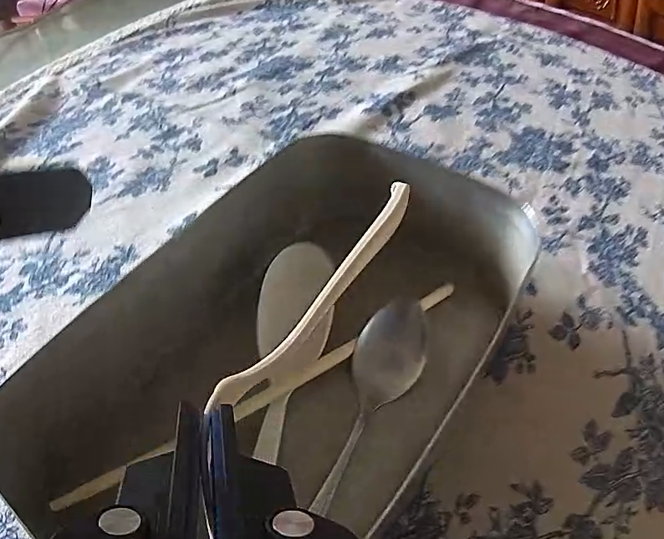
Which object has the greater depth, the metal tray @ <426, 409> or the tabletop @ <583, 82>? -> The tabletop.
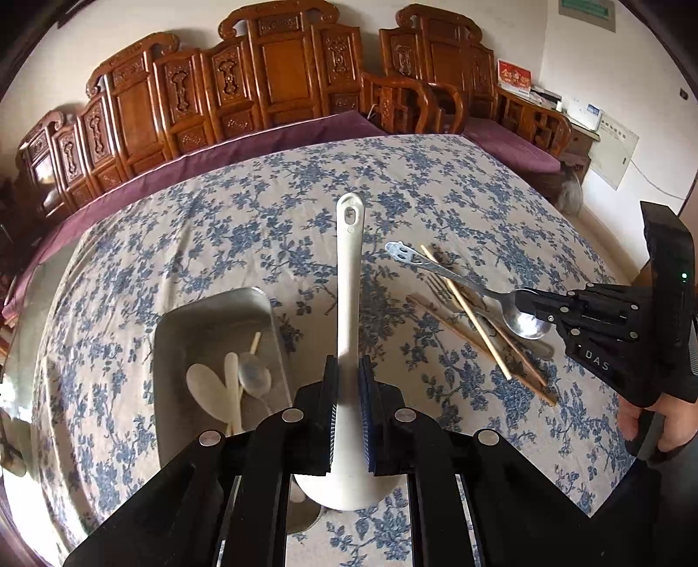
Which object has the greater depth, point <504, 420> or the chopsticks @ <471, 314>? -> The chopsticks @ <471, 314>.
